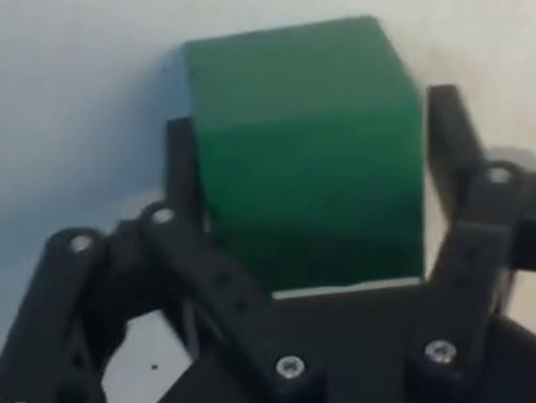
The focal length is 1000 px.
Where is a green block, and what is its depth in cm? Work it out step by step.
Pixel: (309, 112)
Edges: (201, 170), (423, 142)
Span in pixels = √((423 − 201)² + (170 − 142)²) = 224 px
True span ≈ 4.8 cm
Distance from the camera = focal length × true span / span in pixels = 1000 × 4.8 / 224 = 21.4 cm
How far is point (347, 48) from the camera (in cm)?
23.7
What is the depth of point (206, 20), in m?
0.251
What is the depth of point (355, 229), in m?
0.225
